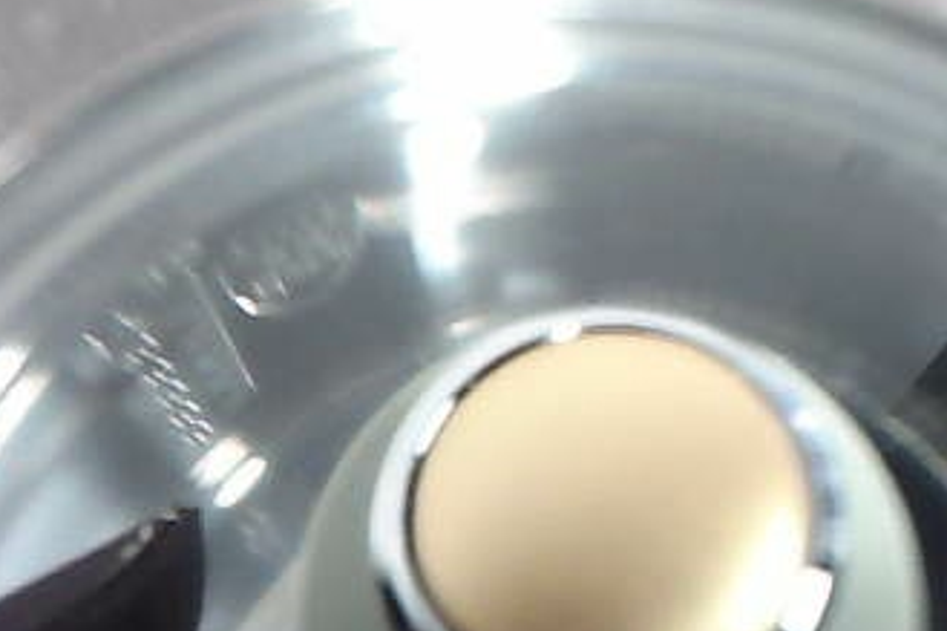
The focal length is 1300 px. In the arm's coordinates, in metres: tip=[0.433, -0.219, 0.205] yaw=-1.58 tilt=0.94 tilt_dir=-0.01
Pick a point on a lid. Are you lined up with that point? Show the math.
Lid: pixel (177, 292)
Going straight down, the gripper lands at: (647, 542)
Error right in the image: about -0.077 m
Error up in the image: about 0.066 m
Image right, in the arm's axes = (cos(yaw), sin(yaw)) = (cos(-1.58), sin(-1.58)) = (-0.009, -1.000)
Image up, in the arm's axes = (-sin(yaw), cos(yaw)) = (1.000, -0.009)
Move = error right * image right + error up * image up = -0.077 * (-0.009, -1.000) + 0.066 * (1.000, -0.009) = (0.067, 0.076) m
Goal = tip + move = (0.433, -0.219) + (0.067, 0.076) = (0.500, -0.143) m
Distance to move = sqrt(0.067^2 + 0.076^2) = 0.101 m
Lined up (within 0.02 m)? 0.101 >= 0.02, so no
